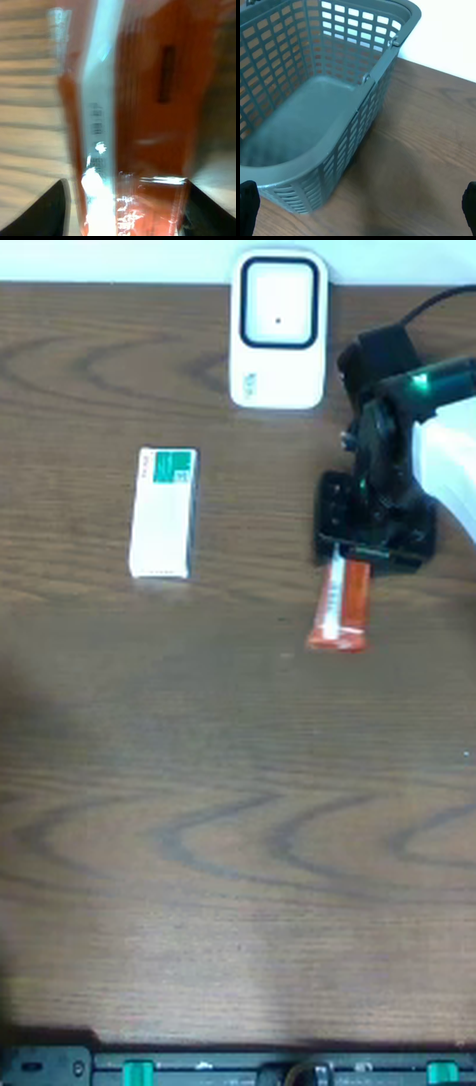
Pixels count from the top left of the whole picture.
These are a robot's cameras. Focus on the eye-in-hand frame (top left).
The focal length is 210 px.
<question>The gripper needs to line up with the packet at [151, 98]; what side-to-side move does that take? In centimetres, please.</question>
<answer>Around 1.1 centimetres right.</answer>
